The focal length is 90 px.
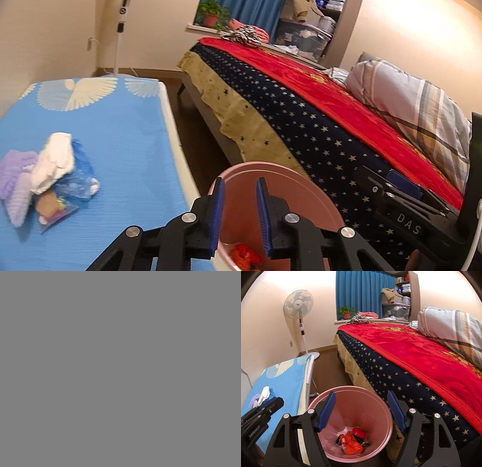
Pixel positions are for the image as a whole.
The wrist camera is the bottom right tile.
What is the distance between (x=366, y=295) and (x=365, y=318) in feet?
5.11

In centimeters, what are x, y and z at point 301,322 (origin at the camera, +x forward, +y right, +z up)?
(101.3, -87.4, 69.8)

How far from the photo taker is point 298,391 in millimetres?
276

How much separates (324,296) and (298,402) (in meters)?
1.64

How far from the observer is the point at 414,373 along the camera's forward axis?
16.4 centimetres

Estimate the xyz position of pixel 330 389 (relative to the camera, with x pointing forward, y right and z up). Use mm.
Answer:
(309, -109, -69)

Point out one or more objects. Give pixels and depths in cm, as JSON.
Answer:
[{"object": "bin", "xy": [349, 387], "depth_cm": 32.7}, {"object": "red bag", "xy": [359, 432], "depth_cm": 37.8}, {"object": "crumpled orange plastic bag", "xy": [353, 445], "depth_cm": 26.2}]

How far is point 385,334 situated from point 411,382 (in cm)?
30.0

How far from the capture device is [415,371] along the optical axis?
16.6cm

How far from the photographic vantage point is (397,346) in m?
0.28

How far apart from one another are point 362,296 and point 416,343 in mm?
2277

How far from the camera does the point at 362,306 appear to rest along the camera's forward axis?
192.7 centimetres

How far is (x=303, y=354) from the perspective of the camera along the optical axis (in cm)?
136.8

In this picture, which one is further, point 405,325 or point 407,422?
point 405,325

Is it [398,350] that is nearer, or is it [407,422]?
[407,422]

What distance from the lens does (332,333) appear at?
150.2cm

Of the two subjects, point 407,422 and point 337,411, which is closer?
point 407,422

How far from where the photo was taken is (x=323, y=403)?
0.274ft
